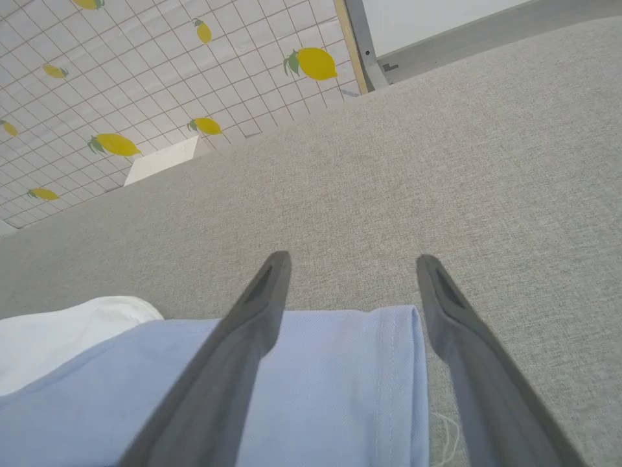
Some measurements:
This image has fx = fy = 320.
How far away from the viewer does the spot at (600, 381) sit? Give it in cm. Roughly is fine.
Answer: I'd estimate 13 centimetres.
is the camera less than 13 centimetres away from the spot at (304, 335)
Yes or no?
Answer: No
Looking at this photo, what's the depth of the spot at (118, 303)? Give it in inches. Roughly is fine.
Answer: Close to 10 inches.
